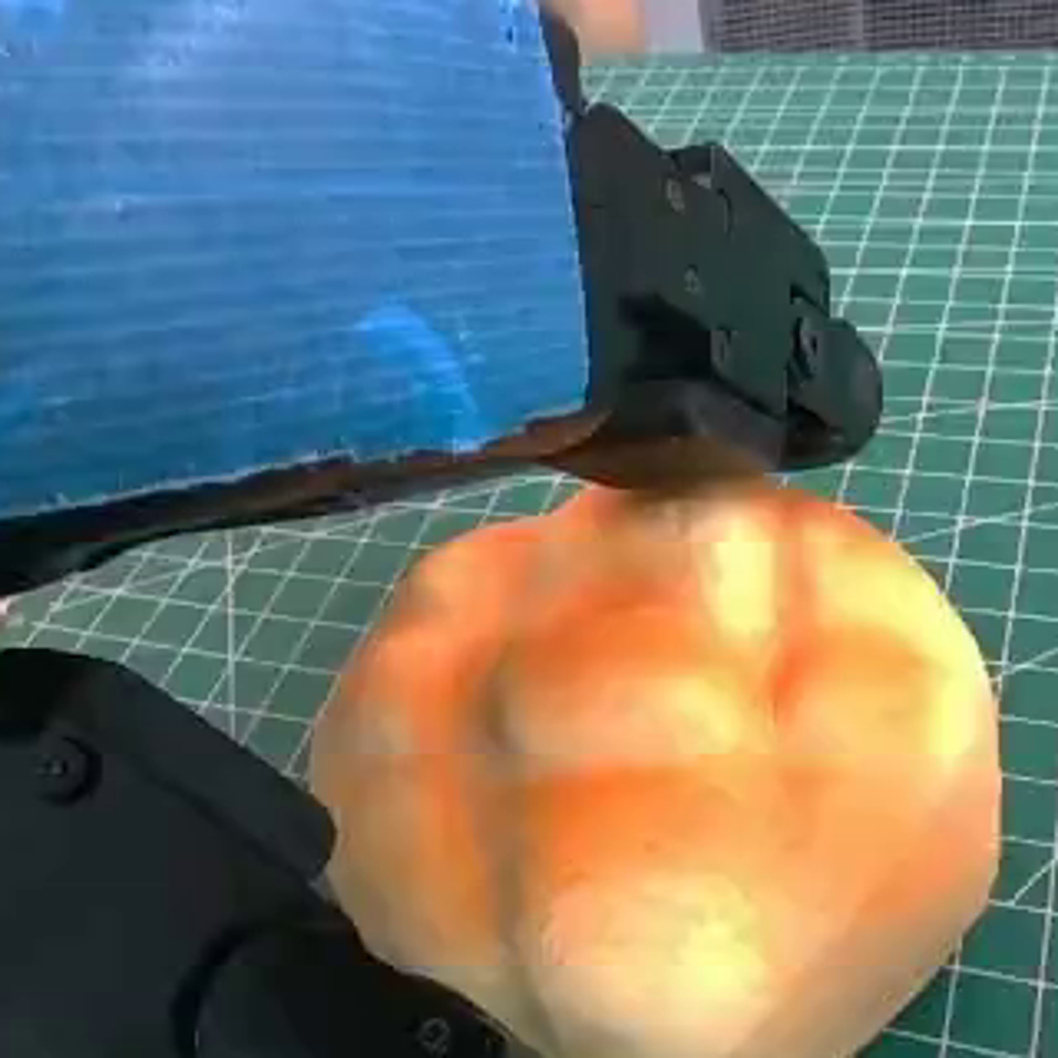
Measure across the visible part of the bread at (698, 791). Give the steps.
Physical size ≈ 7.1 cm
Edges: (400, 584), (940, 960)
Size in pixels = sqrt((940 - 400)^2 + (960 - 584)^2) = 658 px
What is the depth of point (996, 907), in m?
0.156
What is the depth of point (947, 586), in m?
0.191
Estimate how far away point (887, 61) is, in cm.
30.7
